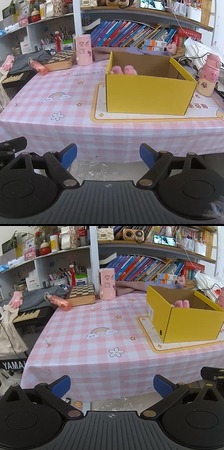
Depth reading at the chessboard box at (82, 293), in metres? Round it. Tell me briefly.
That's 0.62 m.
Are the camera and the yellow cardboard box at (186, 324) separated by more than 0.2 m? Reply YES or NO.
YES
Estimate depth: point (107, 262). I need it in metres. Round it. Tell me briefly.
It's roughly 0.71 m from the lens.
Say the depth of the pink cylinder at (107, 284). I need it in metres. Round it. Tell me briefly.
About 0.59 m from the camera.
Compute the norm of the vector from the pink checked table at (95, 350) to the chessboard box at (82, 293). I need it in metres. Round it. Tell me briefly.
Somewhere around 0.39 m.
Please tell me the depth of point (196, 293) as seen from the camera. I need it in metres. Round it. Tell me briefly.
Close to 0.46 m.
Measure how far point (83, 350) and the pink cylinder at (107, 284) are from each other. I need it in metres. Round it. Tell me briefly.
Somewhere around 0.38 m.
